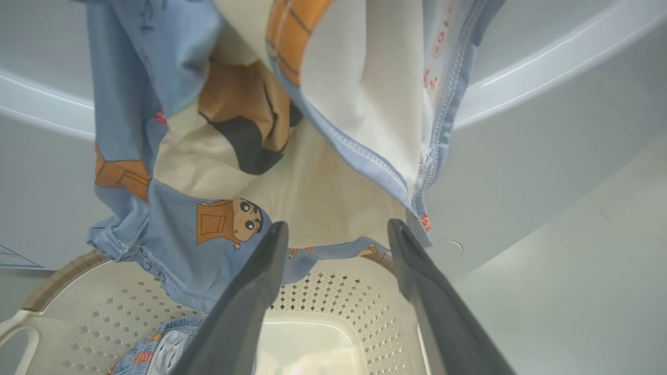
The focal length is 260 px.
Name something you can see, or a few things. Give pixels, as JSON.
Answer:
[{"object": "hanging garment", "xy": [333, 177]}]

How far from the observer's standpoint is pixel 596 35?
0.214m

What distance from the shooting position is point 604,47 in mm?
208

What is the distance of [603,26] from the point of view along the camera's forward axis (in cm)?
21.3

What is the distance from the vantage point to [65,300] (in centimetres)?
18.0

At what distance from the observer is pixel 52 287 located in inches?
6.82

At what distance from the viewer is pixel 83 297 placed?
191 millimetres
